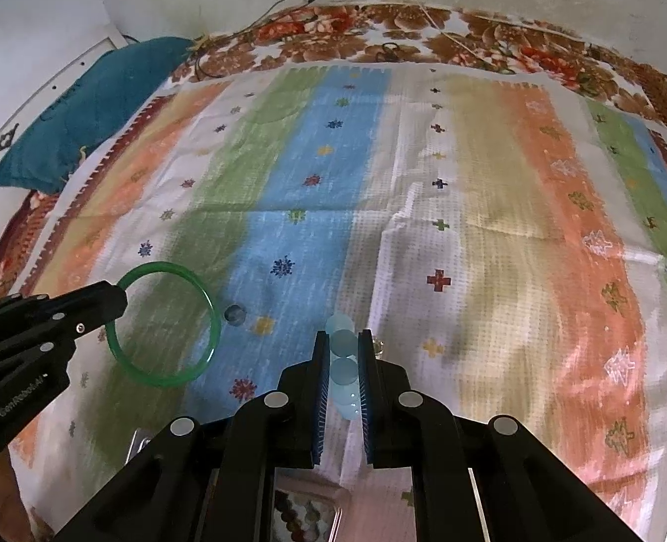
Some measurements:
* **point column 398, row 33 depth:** 54 centimeters
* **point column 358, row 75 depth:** 47 centimeters
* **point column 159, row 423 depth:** 21 centimeters
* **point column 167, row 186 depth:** 38 centimeters
